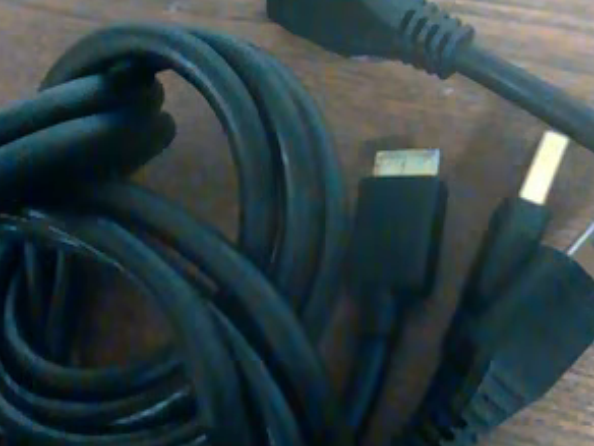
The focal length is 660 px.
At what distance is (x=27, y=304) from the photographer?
121mm

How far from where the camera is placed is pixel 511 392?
104mm

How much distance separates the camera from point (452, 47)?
13.3 cm

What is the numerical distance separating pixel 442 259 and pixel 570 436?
0.04m

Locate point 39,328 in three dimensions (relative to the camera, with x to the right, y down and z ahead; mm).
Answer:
(-49, 20, 121)

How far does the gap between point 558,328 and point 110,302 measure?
0.276ft

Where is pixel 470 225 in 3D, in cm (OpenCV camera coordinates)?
(3.3, 0.1, 12.8)

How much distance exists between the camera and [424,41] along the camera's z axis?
13.2cm

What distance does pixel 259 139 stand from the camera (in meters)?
0.10

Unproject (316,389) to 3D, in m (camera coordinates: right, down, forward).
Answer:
(0.002, 0.022, 0.087)

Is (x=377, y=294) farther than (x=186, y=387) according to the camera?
Yes

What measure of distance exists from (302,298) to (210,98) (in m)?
0.03

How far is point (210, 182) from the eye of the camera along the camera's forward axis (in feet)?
0.46

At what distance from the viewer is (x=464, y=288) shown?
0.400ft

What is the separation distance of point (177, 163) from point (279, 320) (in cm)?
6.4

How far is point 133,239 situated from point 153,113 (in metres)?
0.02

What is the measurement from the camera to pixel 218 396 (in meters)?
0.09

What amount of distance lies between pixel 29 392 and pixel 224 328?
0.142 ft

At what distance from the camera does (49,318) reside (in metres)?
0.12

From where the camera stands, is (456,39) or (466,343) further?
(456,39)
